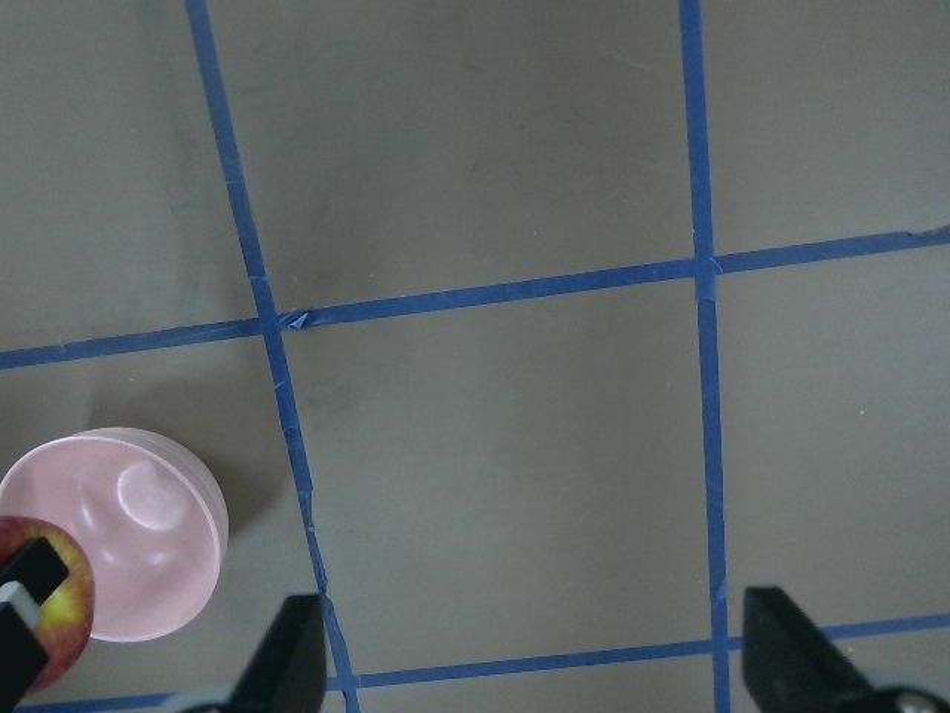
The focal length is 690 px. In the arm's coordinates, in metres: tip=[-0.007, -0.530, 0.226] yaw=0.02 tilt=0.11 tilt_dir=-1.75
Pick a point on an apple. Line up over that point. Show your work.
Apple: at (64, 630)
Spot straight below the gripper: (511, 375)
Gap right in the picture ≈ -0.198 m
Gap up in the picture ≈ -0.083 m
Picture right, in the arm's axes = (cos(yaw), sin(yaw)) = (cos(0.02), sin(0.02)) = (1.000, 0.020)
Picture up, in the arm's axes = (-sin(yaw), cos(yaw)) = (-0.020, 1.000)
Move = gap right × picture right + gap up × picture up = -0.198 × (1.000, 0.020) + (-0.083) × (-0.020, 1.000) = (-0.196, -0.087) m
Goal = tip + move = (-0.007, -0.530) + (-0.196, -0.087) = (-0.203, -0.617) m
Distance to move = √((-0.196)² + (-0.087)²) = 0.214 m
Lined up before moving (within 0.02 m)? 0.214 ≥ 0.02, so no
